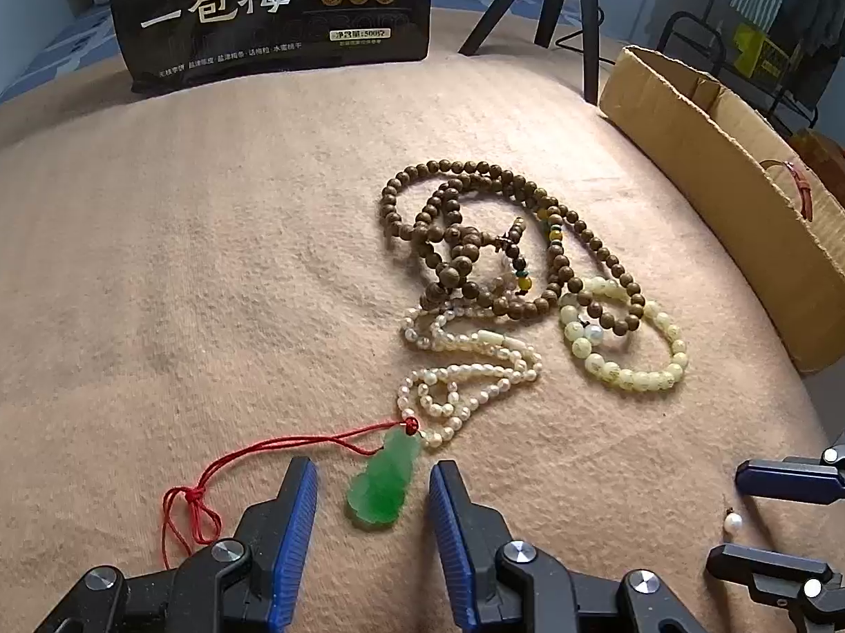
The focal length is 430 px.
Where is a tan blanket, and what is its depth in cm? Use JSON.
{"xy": [112, 290], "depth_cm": 15.6}
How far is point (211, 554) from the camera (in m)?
0.08
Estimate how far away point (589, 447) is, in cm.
13.4
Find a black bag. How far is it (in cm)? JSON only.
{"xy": [300, 3], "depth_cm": 22.3}
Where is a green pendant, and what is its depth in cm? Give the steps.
Location: (376, 493)
Edges: (365, 528), (399, 426)
Apparent size = sqrt((399 - 365)**2 + (528 - 426)**2) = 108 px
Real size ~ 3.4 cm
Depth = focal length * real size / apparent size = 430 * 3.4 / 108 = 13.5 cm
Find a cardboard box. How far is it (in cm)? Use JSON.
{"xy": [696, 131], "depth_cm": 17.5}
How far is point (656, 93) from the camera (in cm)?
19.1
